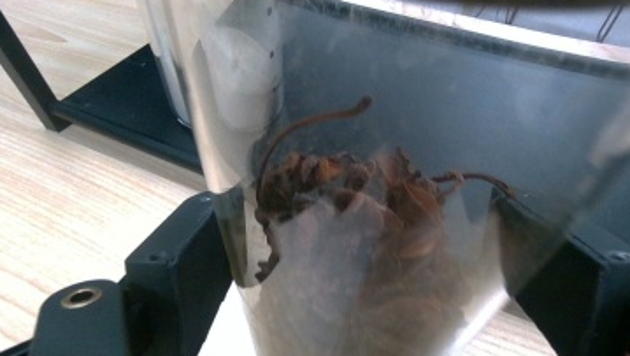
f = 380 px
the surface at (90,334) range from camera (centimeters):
5.4
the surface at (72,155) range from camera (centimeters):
21.0
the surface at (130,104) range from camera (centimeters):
22.2
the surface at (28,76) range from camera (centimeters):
19.8
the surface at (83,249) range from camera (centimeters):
17.0
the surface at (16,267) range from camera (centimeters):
16.4
